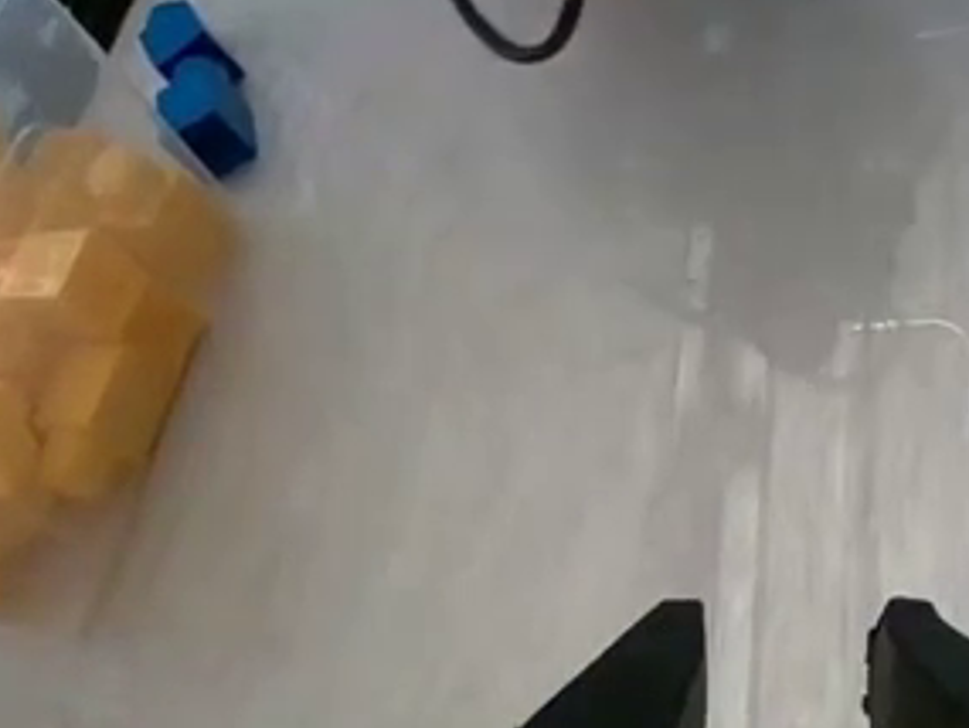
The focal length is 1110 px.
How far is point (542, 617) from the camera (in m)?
0.357
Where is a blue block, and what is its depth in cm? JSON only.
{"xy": [209, 117], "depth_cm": 50.3}
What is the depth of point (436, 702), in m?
0.357
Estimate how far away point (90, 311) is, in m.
0.428
